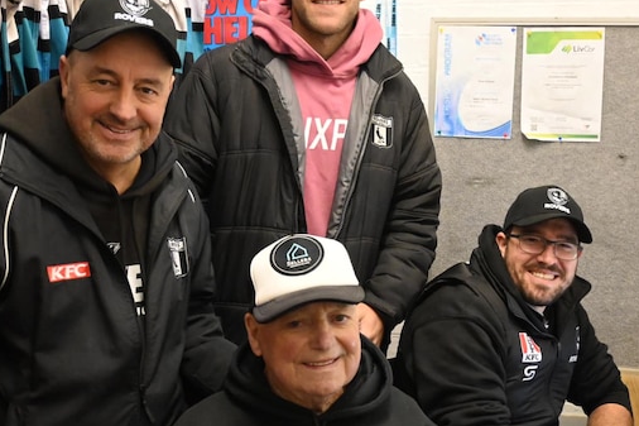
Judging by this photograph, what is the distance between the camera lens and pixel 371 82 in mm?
1939

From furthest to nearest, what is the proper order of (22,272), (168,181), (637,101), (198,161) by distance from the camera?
(637,101)
(198,161)
(168,181)
(22,272)

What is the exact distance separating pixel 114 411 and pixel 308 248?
1.44 ft

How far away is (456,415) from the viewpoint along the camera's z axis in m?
1.68

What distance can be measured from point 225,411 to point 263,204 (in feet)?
2.07

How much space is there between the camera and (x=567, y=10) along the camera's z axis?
2.34 m

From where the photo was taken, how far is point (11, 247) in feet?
4.30

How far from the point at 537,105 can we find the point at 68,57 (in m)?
1.46

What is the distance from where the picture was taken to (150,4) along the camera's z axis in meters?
1.43

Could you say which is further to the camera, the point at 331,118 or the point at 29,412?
the point at 331,118

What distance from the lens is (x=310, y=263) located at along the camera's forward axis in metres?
1.34

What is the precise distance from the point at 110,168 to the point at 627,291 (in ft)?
5.40

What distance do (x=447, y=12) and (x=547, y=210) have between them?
2.88 feet

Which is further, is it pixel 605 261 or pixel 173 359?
pixel 605 261

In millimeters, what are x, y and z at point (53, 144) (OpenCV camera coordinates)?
(-450, -115, 1368)

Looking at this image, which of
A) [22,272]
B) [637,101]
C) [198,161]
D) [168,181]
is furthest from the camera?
[637,101]

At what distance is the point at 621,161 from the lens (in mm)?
2323

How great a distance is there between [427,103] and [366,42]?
57 centimetres

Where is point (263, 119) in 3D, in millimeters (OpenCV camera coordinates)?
(-133, -224, 1900)

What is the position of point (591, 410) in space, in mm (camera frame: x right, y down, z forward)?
(727, 526, 2041)

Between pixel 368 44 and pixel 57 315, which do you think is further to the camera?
pixel 368 44

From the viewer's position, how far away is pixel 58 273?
134cm

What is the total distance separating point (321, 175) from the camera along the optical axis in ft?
6.30
